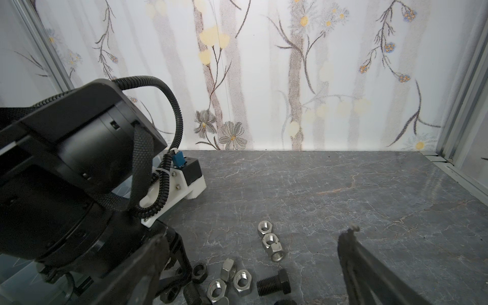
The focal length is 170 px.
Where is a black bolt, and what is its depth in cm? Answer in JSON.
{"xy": [277, 283], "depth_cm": 21.6}
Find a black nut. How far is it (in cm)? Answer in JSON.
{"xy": [199, 273], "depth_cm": 24.6}
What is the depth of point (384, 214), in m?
0.298
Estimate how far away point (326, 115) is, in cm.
49.8
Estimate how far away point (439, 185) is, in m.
0.340
